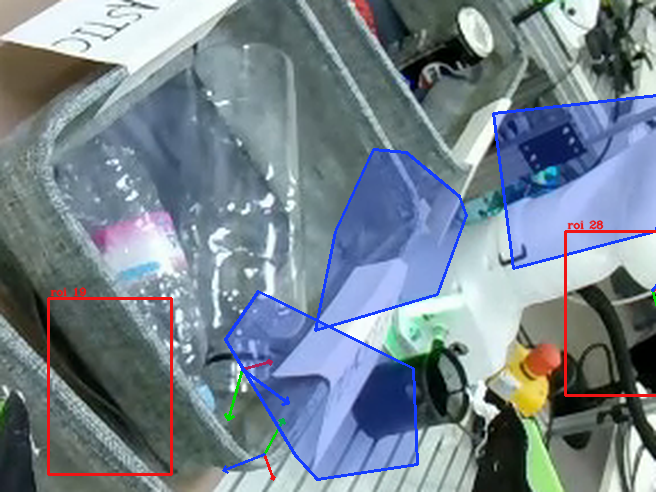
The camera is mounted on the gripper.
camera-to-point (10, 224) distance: 40 cm.
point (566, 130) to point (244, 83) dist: 154 cm.
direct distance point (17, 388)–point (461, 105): 62 cm.
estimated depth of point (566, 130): 198 cm.
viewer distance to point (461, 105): 86 cm.
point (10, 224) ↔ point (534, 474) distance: 34 cm.
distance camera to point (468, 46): 81 cm.
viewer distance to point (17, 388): 35 cm.
